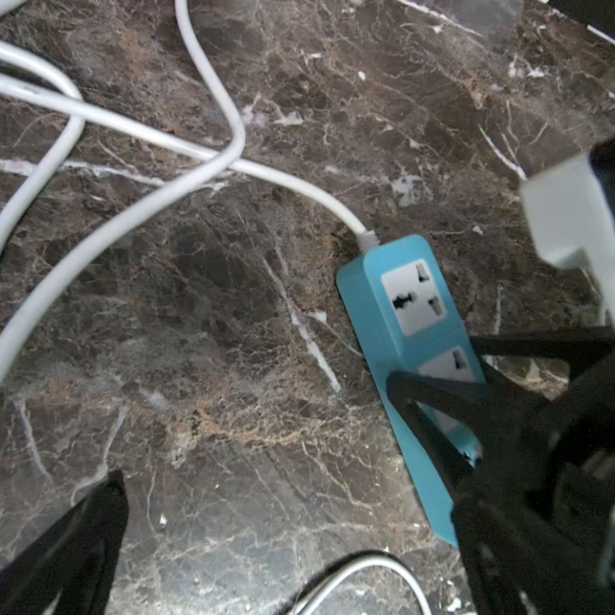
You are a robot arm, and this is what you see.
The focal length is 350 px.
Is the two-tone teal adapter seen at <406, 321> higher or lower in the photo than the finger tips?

higher

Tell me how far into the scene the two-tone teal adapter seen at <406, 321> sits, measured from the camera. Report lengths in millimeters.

183

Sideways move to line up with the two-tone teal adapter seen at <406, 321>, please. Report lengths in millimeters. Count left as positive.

-65

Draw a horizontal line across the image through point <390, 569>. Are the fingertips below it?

no

